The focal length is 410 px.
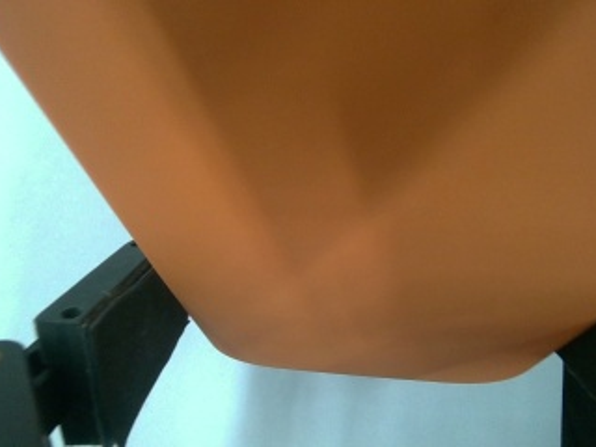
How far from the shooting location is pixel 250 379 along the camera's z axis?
0.15 metres

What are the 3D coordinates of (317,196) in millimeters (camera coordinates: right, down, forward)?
(2, -3, 50)

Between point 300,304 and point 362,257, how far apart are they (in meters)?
0.02

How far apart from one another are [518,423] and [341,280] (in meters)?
0.11

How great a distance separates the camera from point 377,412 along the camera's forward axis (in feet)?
0.46

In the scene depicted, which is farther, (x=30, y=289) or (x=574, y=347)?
(x=30, y=289)

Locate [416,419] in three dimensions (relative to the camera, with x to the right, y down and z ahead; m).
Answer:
(0.041, 0.068, 0.138)

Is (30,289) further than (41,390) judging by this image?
Yes

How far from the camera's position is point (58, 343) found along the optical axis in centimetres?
6.5

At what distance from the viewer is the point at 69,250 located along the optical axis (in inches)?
6.41

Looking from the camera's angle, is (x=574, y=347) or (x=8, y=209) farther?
(x=8, y=209)

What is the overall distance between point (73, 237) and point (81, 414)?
113 mm

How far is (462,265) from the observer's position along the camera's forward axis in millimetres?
57

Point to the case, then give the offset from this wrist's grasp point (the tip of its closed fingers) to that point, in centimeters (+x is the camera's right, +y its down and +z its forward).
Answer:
(386,187), offset (-0.4, -1.2, -6.6)

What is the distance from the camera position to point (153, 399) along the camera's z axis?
14.8 centimetres

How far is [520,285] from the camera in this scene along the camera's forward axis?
0.06 meters

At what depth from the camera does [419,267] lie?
0.195ft

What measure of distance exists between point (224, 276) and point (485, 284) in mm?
43
